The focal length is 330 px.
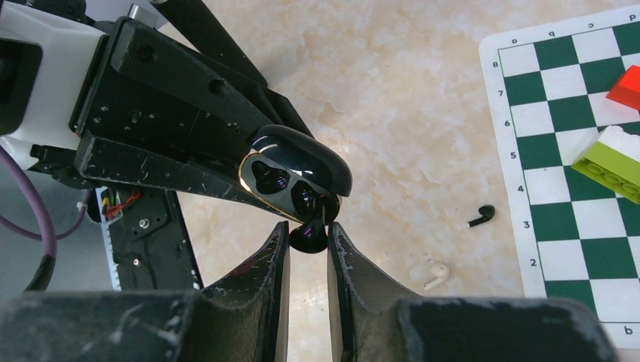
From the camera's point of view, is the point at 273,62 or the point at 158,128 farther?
the point at 273,62

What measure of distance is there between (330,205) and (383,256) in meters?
0.226

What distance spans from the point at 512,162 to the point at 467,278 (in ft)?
0.431

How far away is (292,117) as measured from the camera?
0.655 feet

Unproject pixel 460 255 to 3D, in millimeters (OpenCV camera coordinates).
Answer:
(146, 75, 338)

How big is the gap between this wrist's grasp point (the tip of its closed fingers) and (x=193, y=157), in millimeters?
80

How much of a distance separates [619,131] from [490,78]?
132mm

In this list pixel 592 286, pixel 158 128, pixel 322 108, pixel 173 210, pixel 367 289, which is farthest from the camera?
pixel 173 210

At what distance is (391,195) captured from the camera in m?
0.375

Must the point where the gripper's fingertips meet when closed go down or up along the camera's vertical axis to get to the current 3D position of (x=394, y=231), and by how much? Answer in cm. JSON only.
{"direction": "down", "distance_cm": 3.4}

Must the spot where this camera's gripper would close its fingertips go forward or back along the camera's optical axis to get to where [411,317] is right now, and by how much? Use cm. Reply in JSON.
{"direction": "back", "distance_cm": 11.6}

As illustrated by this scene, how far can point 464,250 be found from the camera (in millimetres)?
338

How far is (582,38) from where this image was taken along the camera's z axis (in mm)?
354

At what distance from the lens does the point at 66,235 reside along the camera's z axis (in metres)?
0.498

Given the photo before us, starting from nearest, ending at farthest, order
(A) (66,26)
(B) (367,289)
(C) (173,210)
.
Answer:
(B) (367,289) < (A) (66,26) < (C) (173,210)

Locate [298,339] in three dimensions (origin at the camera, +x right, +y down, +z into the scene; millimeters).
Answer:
(-24, 176, 365)

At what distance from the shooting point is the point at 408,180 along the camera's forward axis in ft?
1.223

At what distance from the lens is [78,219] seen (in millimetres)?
494

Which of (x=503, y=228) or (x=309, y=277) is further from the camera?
(x=309, y=277)

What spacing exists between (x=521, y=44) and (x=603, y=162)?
164 millimetres

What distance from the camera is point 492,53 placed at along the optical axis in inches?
14.94

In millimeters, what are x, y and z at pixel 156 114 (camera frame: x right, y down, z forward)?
(-84, -35, 167)

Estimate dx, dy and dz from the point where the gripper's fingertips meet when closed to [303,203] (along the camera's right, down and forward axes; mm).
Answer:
(-4, -11, 9)

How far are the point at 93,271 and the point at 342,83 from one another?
1.456 ft

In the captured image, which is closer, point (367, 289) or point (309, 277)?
point (367, 289)

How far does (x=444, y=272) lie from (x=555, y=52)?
0.899 ft

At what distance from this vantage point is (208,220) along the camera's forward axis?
438 millimetres
